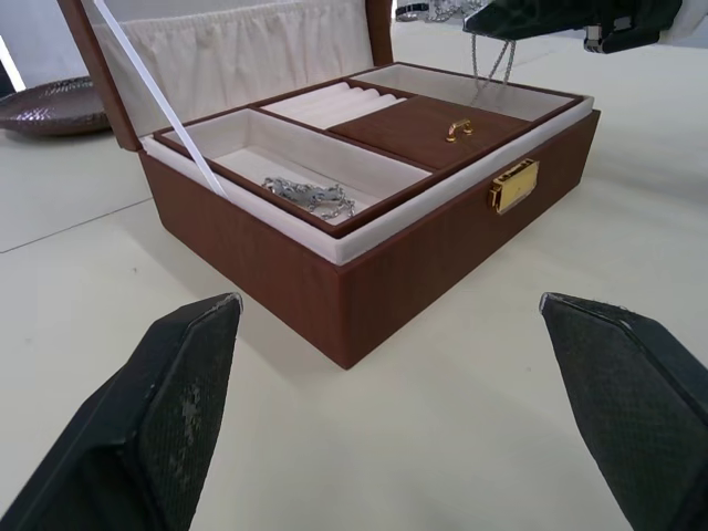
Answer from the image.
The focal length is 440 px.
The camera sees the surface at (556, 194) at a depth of 0.273 meters.
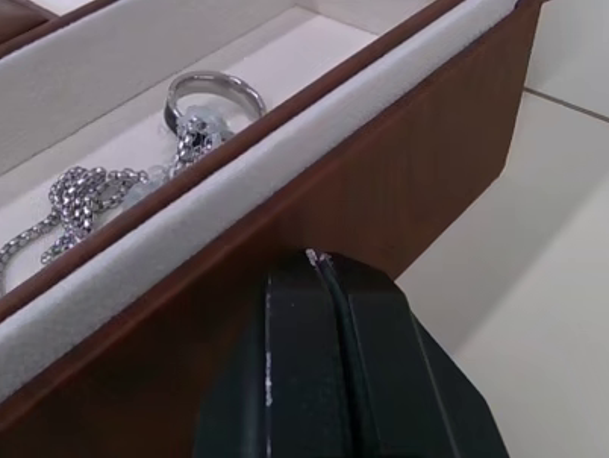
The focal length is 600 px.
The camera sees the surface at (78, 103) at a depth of 0.142 meters.
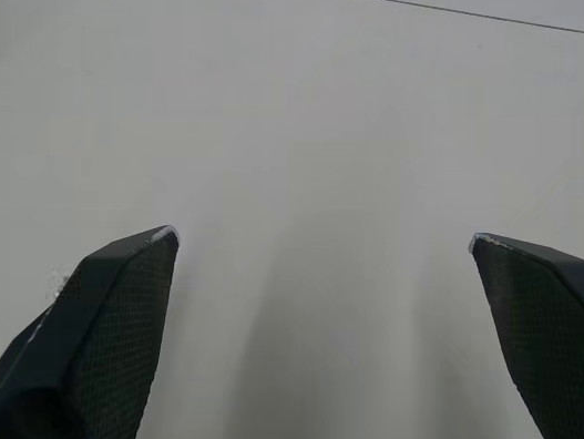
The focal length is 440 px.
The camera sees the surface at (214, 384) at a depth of 0.117 meters.
